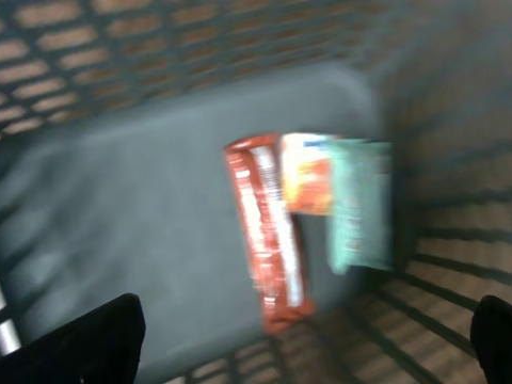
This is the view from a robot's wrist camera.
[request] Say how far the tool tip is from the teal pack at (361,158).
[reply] 24.1 centimetres.
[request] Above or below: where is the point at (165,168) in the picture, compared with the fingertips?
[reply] Above.
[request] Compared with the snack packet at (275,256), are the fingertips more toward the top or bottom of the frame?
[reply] Bottom.
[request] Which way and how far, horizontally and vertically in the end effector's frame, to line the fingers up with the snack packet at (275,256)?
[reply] Left: 2.7 centimetres, down: 12.0 centimetres.
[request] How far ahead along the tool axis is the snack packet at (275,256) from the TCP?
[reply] 18.9 centimetres.
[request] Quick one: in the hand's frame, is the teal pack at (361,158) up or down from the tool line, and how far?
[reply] Down: 4.1 centimetres.
